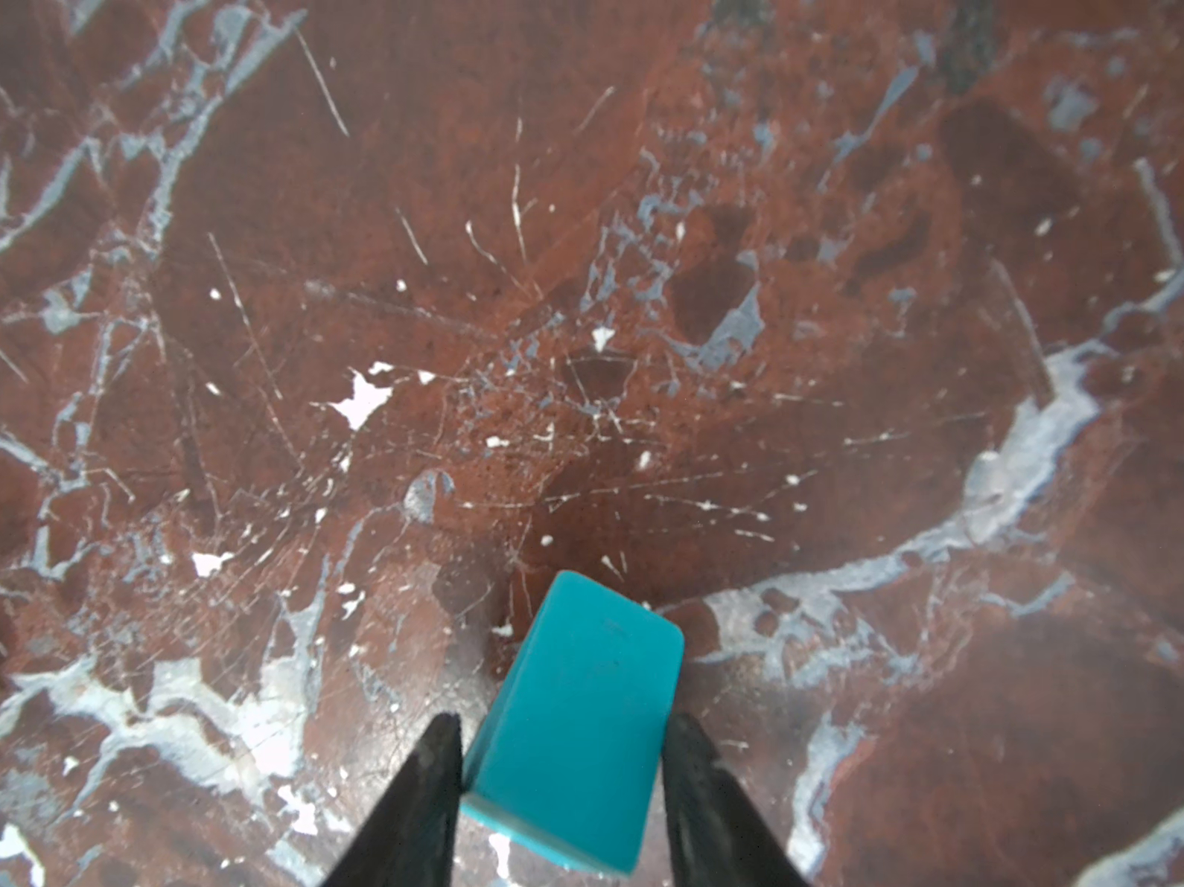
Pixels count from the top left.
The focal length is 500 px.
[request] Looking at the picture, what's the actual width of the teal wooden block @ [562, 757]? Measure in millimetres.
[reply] 30
